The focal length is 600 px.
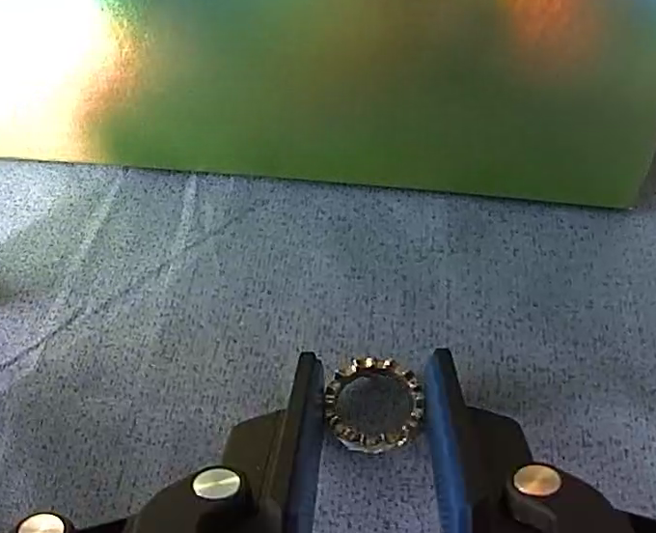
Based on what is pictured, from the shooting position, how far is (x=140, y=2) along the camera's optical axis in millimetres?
131

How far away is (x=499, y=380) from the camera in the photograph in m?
0.130

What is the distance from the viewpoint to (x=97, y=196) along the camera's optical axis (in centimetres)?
18.2

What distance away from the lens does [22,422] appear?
5.28 inches

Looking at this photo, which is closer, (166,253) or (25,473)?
(25,473)

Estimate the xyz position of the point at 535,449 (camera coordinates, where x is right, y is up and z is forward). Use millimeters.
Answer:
(44, -40, 119)

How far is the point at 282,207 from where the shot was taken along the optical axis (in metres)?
0.170

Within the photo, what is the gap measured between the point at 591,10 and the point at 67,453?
15.6 centimetres

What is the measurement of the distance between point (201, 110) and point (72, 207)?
58 millimetres

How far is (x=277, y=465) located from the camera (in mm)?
88

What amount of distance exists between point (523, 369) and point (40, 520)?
0.105 m

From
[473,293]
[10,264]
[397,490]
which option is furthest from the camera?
[10,264]

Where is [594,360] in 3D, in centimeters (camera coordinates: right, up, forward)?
(6.2, -2.3, 12.9)

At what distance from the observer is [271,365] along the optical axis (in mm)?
140

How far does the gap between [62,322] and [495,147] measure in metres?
0.126

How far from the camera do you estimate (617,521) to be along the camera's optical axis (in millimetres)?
67

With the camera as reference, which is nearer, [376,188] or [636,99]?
[636,99]

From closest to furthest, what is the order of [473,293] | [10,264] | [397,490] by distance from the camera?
[397,490]
[473,293]
[10,264]

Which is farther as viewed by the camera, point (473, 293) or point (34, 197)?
point (34, 197)

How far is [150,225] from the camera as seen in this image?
17.2cm

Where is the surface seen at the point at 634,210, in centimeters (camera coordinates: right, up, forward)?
(8.8, 1.5, 15.4)

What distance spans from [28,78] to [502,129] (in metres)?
0.139

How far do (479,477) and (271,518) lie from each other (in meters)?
0.031
